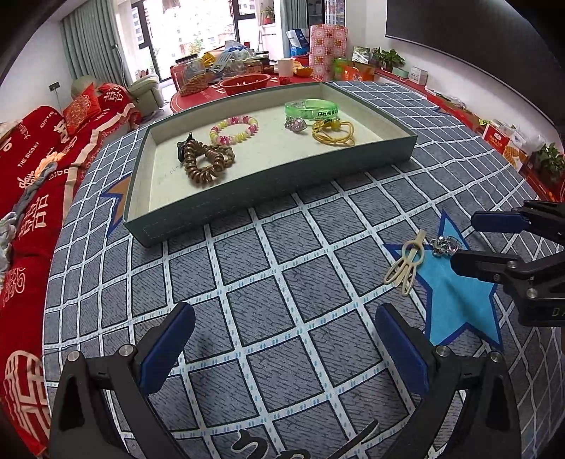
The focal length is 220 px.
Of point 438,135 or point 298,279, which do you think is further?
point 438,135

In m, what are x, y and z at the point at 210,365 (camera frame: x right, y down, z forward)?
(-0.045, 0.074, 0.110)

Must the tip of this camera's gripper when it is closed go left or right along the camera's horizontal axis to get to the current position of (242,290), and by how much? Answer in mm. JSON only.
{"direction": "left", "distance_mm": 28}

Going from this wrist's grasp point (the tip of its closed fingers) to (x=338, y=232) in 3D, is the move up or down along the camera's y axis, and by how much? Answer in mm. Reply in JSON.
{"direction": "up", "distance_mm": 42}

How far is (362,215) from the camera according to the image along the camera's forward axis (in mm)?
166

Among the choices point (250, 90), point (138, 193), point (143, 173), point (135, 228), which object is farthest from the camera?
point (250, 90)

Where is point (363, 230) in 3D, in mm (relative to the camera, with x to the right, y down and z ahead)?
(60, -9, 159)

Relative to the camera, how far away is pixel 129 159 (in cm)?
25.9

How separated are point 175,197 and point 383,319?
199 mm

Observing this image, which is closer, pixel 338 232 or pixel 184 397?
pixel 184 397

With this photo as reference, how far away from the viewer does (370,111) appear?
0.233m

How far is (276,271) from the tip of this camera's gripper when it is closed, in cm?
2.1

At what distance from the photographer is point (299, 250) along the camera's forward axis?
15.2 centimetres

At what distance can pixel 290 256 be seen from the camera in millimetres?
150

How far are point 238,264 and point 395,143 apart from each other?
182 mm

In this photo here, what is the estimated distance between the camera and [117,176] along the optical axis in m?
0.236

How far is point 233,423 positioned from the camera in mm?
89

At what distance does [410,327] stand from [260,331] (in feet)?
0.273

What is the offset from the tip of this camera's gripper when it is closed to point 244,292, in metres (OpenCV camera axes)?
(-0.026, -0.002, 0.006)

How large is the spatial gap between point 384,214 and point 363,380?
0.127 m

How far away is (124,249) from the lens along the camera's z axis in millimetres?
162

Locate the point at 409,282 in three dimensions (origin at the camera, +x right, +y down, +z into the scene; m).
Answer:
(0.086, 0.029, 0.132)

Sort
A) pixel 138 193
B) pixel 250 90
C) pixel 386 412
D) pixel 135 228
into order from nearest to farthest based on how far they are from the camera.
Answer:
pixel 386 412
pixel 135 228
pixel 138 193
pixel 250 90

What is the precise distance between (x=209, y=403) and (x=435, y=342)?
0.146 meters

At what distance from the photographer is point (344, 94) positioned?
0.261 meters

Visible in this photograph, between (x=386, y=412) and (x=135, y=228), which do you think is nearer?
(x=386, y=412)

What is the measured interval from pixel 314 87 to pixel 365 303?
340 mm
